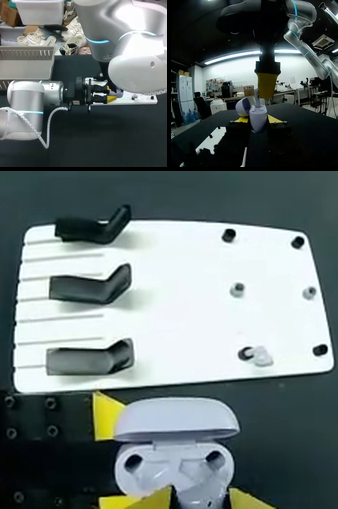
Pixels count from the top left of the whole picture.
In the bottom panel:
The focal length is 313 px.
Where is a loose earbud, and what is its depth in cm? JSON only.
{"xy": [258, 356], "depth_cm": 24.5}
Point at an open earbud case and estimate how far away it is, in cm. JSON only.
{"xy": [172, 471], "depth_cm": 11.2}
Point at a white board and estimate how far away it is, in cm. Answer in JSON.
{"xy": [181, 305], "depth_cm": 27.1}
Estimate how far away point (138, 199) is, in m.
0.288
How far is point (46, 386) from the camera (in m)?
0.234
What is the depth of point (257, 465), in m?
0.274
